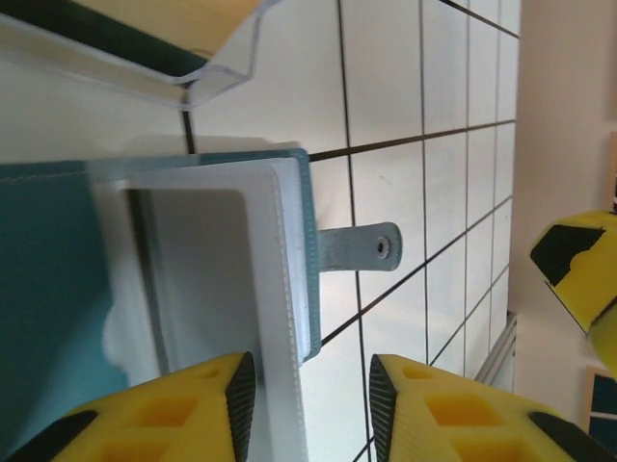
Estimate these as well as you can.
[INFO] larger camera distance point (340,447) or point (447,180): Point (447,180)
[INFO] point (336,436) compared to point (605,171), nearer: Point (336,436)
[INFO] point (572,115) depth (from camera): 51 cm
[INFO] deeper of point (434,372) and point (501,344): Point (501,344)
